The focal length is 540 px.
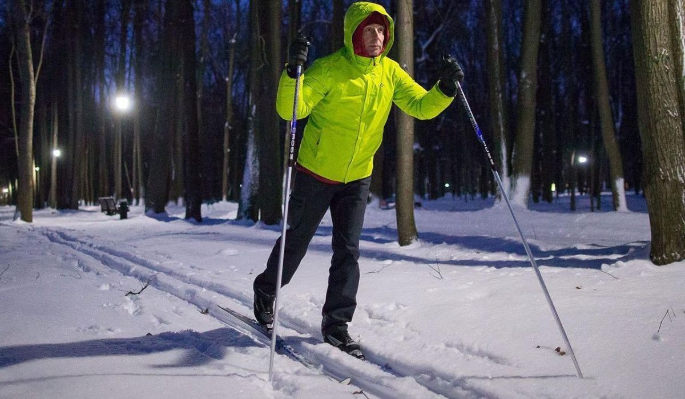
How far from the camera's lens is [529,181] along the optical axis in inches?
587

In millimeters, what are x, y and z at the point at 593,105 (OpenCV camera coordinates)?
(10556, -3963, 22922)

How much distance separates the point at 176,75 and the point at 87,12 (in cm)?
790

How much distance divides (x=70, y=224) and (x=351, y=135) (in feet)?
52.3

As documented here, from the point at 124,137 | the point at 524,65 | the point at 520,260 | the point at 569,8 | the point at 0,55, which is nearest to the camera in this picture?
the point at 520,260

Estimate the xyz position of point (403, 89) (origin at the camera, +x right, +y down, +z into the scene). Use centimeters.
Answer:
(42, -76, 377)

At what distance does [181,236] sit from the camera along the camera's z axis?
11133 millimetres

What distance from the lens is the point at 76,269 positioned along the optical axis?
22.6 ft

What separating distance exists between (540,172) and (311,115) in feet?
115

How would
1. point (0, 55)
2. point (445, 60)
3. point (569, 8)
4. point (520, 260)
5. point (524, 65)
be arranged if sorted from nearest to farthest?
1. point (445, 60)
2. point (520, 260)
3. point (524, 65)
4. point (569, 8)
5. point (0, 55)

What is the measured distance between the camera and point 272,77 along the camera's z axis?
40.9 ft

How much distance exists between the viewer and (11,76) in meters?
23.3

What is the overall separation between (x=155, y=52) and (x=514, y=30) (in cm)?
1941

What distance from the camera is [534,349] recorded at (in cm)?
327

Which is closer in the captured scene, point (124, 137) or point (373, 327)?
point (373, 327)

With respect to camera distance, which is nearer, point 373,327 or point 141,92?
point 373,327

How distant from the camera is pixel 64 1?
21.7m

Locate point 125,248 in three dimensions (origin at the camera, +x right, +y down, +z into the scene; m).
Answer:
(-3.68, 0.83, 9.27)

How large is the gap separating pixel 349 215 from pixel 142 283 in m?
3.24

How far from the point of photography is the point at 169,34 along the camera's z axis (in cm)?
1969

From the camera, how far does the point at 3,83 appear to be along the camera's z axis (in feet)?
99.2

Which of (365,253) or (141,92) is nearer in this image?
(365,253)

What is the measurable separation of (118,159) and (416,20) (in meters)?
17.3
